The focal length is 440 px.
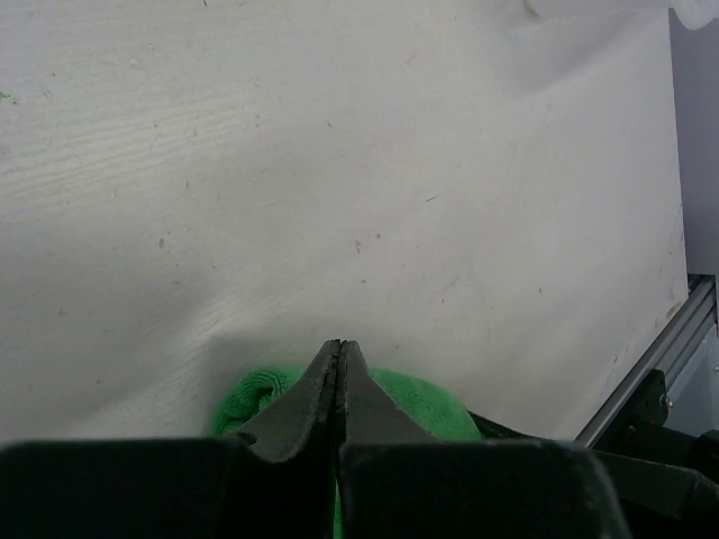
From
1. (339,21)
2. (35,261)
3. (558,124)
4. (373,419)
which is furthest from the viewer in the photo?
(558,124)

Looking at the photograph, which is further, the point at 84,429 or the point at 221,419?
the point at 221,419

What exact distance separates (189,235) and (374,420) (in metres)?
0.14

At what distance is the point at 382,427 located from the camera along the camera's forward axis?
0.08m

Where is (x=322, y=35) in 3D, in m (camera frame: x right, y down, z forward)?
(-0.022, -0.120, 0.219)

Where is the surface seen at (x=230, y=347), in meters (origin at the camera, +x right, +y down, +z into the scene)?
(-0.064, 0.035, 0.205)

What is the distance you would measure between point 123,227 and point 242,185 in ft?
0.17

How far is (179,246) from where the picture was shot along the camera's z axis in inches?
7.37

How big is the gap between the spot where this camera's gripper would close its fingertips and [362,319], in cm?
10.1

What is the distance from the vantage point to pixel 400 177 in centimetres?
25.7

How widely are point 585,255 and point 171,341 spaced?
0.35m

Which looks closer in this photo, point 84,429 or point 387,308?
point 84,429

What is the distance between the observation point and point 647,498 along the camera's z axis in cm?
17.2

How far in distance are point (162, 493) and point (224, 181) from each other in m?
0.18

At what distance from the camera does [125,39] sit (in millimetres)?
169

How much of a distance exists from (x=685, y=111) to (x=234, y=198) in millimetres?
572

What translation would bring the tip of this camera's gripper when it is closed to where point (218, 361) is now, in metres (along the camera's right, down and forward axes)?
(-0.060, 0.016, 0.053)

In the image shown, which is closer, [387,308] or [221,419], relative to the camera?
[221,419]

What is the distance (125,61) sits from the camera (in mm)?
170

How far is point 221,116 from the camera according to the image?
0.19 meters

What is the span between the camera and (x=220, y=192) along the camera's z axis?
0.20m

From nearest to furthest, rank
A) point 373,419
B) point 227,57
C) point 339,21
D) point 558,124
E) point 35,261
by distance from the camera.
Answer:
point 373,419, point 35,261, point 227,57, point 339,21, point 558,124

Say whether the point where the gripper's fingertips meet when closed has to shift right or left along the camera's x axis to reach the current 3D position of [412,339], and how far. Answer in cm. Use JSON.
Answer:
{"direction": "right", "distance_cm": 3.7}

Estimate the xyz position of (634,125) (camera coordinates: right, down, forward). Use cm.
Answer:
(26.6, -14.7, 43.1)

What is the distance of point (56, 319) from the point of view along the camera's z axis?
0.536ft

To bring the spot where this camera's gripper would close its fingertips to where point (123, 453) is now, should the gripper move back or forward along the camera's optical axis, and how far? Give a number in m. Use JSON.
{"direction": "back", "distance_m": 0.116}

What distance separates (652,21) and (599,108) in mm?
136
